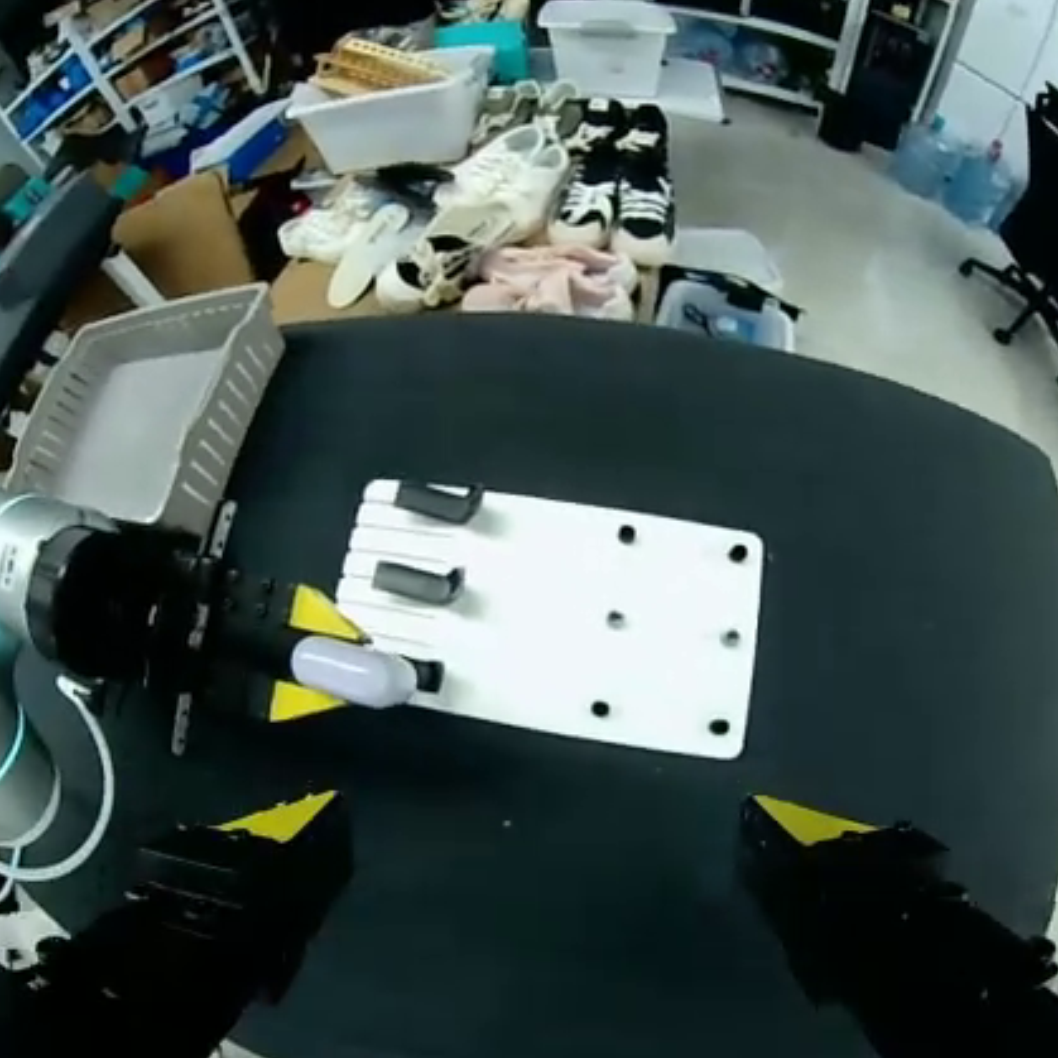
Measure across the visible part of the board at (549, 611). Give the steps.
Physical span ≈ 15.8 cm
Edge pixels: (531, 729), (566, 504)
Apparent span = √((566 - 531)² + (729 - 504)²) = 228 px
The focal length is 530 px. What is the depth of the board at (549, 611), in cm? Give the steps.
Depth = focal length × physical span / apparent span = 530 × 15.8 / 228 = 36.7 cm
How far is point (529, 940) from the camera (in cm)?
31.8
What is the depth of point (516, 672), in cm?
35.2
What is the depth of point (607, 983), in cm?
30.7
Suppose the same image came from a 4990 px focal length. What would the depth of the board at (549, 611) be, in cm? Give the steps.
Depth = focal length × physical span / apparent span = 4990 × 15.8 / 228 = 345.8 cm
